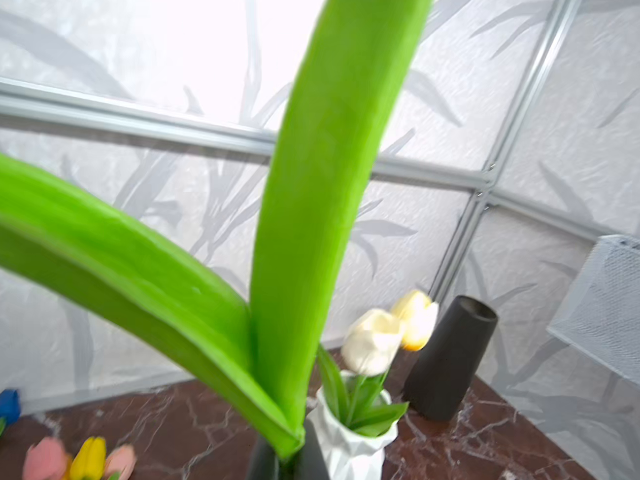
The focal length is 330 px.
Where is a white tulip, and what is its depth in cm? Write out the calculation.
Location: (373, 340)
Opposite edges: (357, 373), (386, 312)
Apparent size = √((386 - 357)² + (373 - 312)²) = 68 px
Physical size ≈ 4.3 cm
Depth = focal length × physical size / apparent size = 330 × 4.3 / 68 = 20.9 cm
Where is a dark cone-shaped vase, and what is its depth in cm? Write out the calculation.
Location: (439, 379)
Opposite edges: (422, 414), (478, 300)
Apparent size = √((478 - 422)² + (414 - 300)²) = 127 px
Physical size ≈ 22.0 cm
Depth = focal length × physical size / apparent size = 330 × 22.0 / 127 = 57.2 cm
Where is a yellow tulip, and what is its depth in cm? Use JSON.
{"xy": [87, 465], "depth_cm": 36.7}
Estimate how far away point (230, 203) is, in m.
0.52
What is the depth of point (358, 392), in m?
0.26
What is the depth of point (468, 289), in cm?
84.3
